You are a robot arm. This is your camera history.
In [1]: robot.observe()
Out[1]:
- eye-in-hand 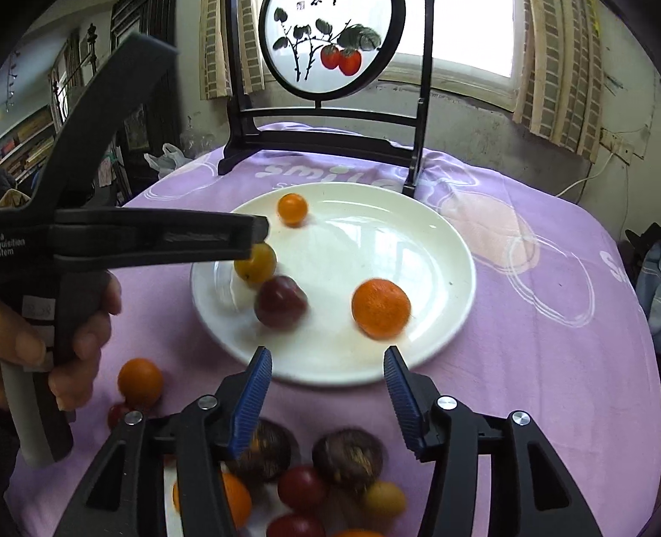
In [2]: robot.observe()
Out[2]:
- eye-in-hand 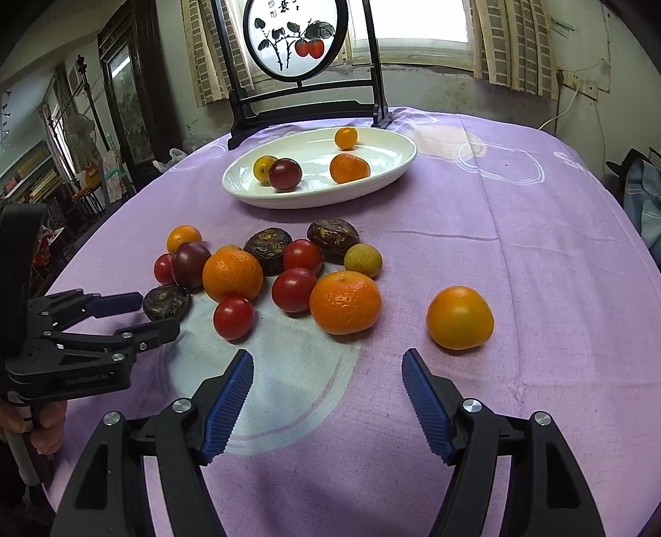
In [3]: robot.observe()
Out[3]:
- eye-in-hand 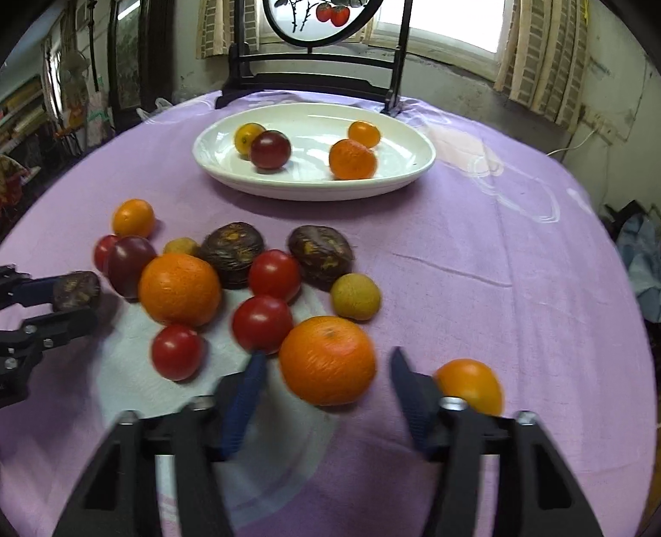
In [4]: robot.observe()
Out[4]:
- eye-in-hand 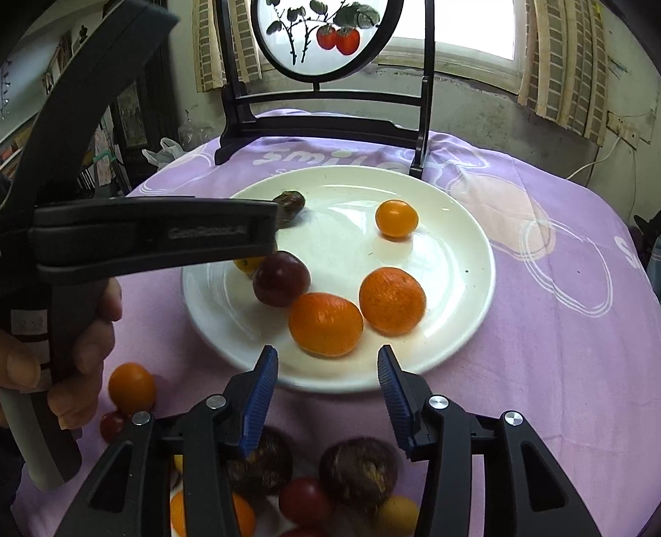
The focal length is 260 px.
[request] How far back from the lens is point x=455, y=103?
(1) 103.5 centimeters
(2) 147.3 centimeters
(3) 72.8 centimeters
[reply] (3) 72.8 centimeters
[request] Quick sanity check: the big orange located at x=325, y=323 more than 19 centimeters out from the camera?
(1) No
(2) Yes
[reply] (1) No
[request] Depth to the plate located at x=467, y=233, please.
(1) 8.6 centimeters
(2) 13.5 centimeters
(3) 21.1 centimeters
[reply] (3) 21.1 centimeters
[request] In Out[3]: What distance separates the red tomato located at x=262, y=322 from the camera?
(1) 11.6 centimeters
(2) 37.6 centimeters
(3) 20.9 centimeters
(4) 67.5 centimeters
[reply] (1) 11.6 centimeters
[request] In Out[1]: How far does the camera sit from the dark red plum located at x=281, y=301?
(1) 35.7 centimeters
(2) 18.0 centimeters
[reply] (2) 18.0 centimeters
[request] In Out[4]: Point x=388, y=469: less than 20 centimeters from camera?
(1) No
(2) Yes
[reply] (2) Yes
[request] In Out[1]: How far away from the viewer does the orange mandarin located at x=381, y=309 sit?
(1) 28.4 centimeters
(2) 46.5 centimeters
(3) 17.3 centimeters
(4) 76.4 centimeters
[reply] (3) 17.3 centimeters
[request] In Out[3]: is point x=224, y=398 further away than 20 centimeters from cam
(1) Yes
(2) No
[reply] (2) No
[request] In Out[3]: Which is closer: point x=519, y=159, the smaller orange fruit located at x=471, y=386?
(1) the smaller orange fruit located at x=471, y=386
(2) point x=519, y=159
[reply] (1) the smaller orange fruit located at x=471, y=386
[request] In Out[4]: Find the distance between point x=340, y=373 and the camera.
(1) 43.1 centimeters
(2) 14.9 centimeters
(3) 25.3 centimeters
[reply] (2) 14.9 centimeters
